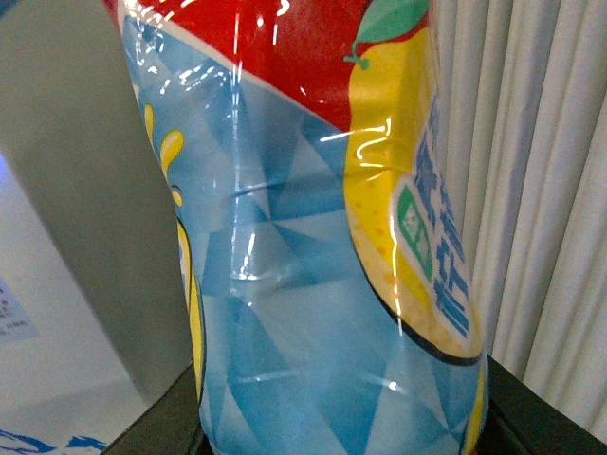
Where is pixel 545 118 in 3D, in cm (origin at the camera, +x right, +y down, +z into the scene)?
(22.8, -10.7, 35.3)

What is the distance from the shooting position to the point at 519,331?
46.2 cm

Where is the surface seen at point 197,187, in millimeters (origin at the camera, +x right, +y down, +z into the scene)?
(-19, -8, 66)

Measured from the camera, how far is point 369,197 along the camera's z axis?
62 mm

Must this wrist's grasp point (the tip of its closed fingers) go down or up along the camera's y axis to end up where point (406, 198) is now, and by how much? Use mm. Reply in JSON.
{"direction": "up", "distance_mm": 28}

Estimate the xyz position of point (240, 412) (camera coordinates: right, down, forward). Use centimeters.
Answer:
(-1.0, 2.9, 6.1)

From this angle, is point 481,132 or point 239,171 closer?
point 239,171

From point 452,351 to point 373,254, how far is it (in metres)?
0.022

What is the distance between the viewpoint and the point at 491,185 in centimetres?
44.4

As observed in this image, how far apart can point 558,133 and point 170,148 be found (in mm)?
382

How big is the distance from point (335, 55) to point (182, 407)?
0.217 feet

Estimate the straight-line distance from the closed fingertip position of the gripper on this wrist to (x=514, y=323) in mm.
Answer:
455

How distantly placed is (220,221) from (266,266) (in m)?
0.011

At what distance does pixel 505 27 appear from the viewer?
37.1 centimetres

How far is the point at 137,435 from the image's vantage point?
0.060 meters

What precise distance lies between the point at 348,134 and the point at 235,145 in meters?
0.019

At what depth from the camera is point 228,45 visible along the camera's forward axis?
2.45 inches

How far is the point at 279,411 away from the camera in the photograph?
0.060m

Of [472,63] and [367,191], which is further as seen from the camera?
[472,63]

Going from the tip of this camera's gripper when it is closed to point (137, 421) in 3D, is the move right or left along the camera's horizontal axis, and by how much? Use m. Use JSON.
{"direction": "left", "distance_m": 0.036}

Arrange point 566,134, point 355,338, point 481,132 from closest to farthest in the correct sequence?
point 355,338 → point 566,134 → point 481,132

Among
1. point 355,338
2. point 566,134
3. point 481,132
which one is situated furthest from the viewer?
point 481,132

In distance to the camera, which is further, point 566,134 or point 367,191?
point 566,134

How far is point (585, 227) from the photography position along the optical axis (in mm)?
345

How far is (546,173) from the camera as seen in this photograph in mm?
368

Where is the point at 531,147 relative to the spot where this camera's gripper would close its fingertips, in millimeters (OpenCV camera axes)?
(223, -108, 279)

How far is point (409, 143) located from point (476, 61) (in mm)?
438
